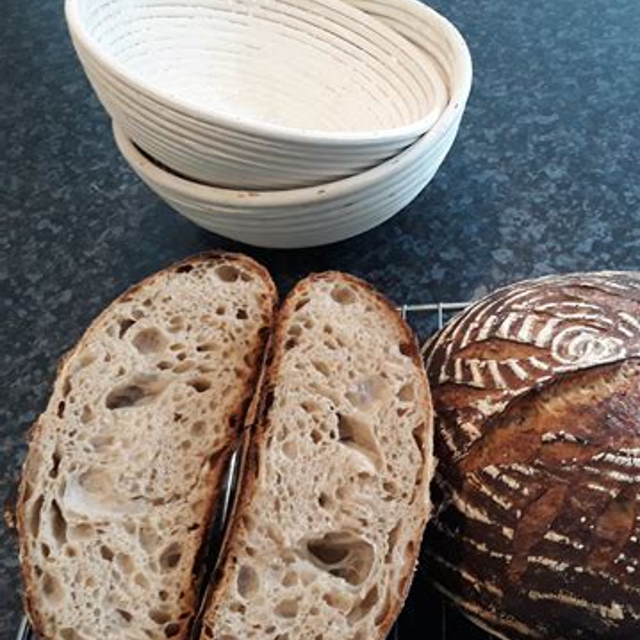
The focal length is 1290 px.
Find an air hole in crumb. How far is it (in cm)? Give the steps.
Location: (343, 555)
Edge pixels: (309, 542), (371, 566)
Size in the image = √((371 − 309)² + (566 − 542)²) = 66 px
Actual size ≈ 3.1 cm
Distance from the camera = focal length × actual size / size in the image = 1290 × 3.1 / 66 = 60.6 cm
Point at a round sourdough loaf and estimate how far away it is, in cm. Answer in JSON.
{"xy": [617, 471], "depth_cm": 57.0}
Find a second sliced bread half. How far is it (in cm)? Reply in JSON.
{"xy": [318, 516], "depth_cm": 58.7}
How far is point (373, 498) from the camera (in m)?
0.591
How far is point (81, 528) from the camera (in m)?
0.592
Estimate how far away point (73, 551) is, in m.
0.589
